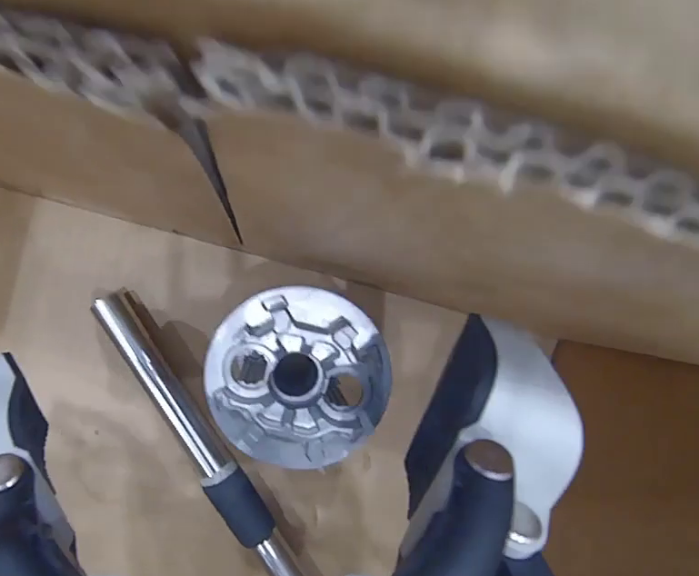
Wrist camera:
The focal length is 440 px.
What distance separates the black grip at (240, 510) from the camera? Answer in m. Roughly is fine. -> 0.17 meters or so.
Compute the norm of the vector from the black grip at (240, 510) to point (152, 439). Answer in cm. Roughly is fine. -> Best guess: 5 centimeters.
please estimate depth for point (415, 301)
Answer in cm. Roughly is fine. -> It's roughly 20 centimeters from the lens.
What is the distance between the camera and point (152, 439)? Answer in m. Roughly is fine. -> I'd say 0.18 meters.
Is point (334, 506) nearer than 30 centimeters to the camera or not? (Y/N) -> Y
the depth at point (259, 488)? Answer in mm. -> Depth: 193 millimeters.
